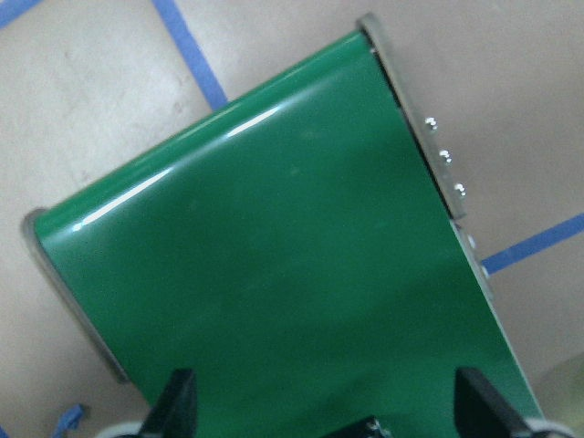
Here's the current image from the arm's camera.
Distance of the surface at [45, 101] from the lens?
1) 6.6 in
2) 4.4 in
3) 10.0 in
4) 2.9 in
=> 3
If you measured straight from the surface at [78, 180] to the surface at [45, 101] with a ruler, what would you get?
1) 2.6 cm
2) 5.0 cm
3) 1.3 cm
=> 2
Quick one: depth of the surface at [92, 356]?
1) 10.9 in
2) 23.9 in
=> 1
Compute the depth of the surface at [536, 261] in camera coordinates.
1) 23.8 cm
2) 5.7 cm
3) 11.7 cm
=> 1
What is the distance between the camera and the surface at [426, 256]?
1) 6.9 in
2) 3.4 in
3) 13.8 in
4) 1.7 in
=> 1
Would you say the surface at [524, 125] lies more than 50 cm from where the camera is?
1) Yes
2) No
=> 2
